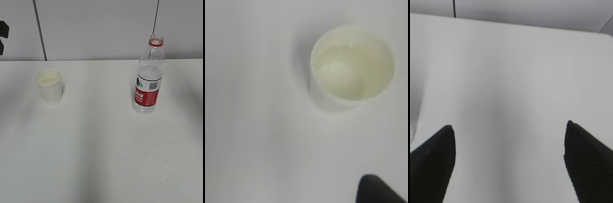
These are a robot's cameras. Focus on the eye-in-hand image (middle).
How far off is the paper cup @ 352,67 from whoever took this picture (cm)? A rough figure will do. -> about 37 centimetres
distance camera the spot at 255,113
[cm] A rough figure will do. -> about 37 centimetres
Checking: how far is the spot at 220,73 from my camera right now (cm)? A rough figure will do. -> about 38 centimetres
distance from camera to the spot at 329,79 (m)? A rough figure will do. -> about 0.38 metres
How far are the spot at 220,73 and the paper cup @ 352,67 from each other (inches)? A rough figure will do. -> about 6 inches
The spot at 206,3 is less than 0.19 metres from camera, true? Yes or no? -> no
